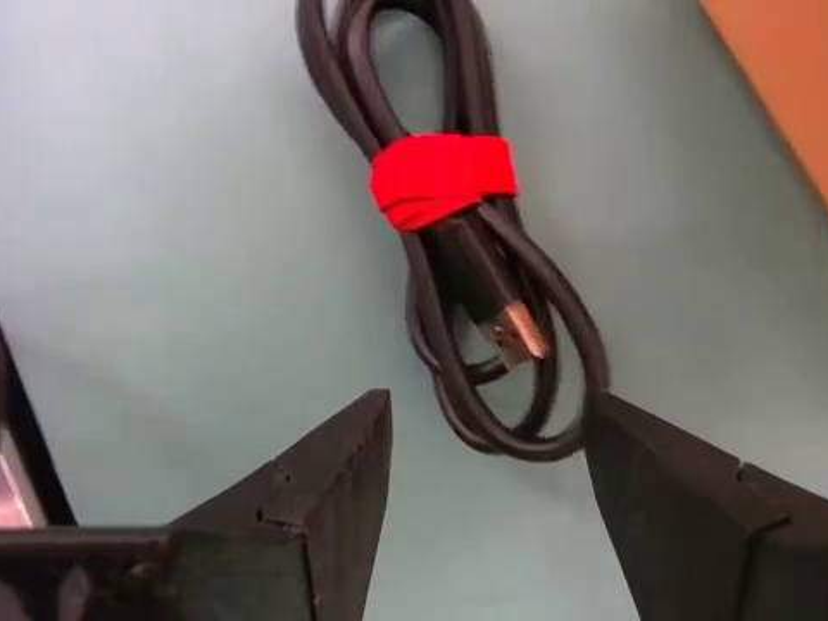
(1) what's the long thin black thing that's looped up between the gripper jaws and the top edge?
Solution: It's a coiled cable with a metal-tipped plug.
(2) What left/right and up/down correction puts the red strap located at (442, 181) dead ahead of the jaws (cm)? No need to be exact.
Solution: left: 1 cm / up: 4 cm
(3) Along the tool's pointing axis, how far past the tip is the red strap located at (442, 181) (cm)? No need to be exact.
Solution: 2 cm
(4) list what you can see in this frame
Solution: A bundled black cable with a red wrap, two dark gripper fingers, an orange object at the top right corner, and a dark-edged object at the left, on a grey-green surface.
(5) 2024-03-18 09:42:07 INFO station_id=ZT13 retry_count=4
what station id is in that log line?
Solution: Station ID ZT13
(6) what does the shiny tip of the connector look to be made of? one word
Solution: Metal
